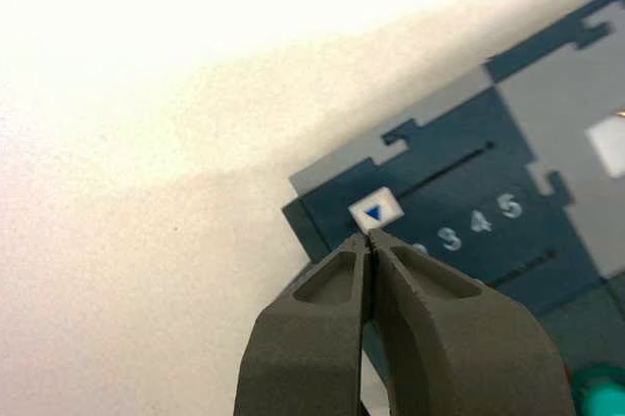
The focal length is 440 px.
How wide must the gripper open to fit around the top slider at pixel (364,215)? Close to 2.0 centimeters.
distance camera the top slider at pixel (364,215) That's 19.5 centimeters.
